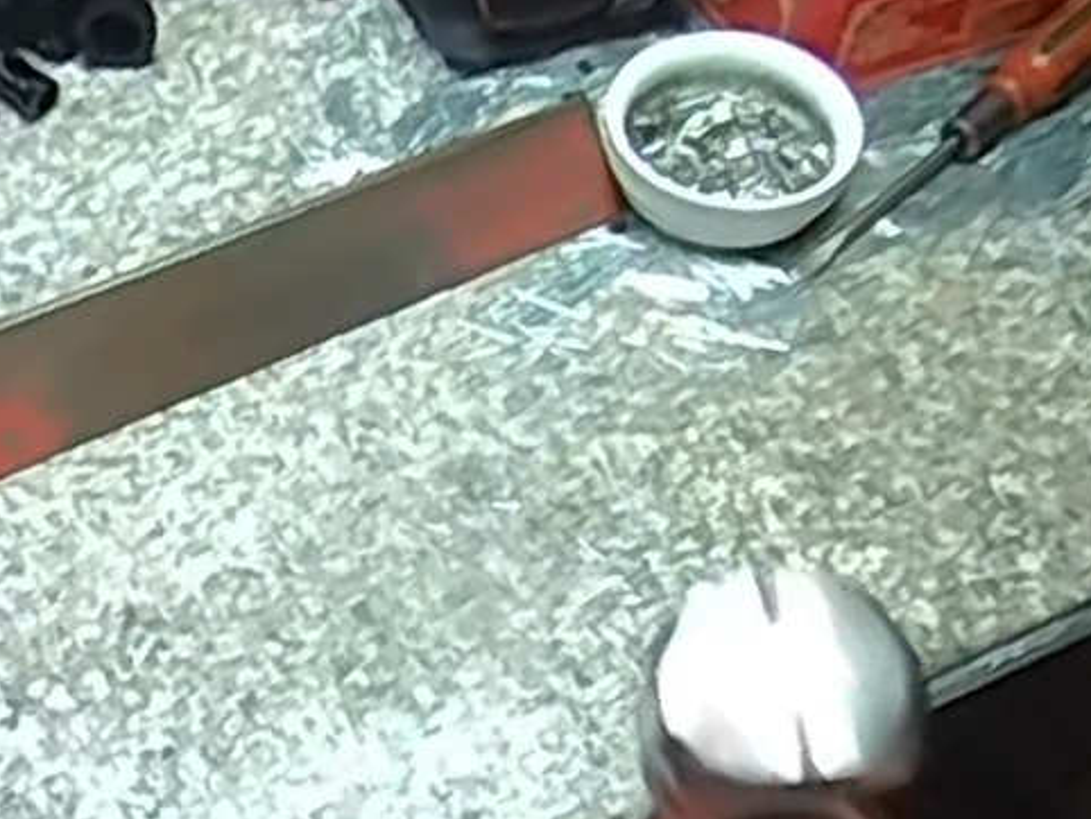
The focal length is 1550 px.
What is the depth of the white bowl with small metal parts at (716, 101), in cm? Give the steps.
Edges: (598, 134), (865, 134)
True span ≈ 7.9 cm
Span in the image = 865 - 598 = 267 px
Depth = focal length · true span / span in the image = 1550 · 7.9 / 267 = 45.9 cm
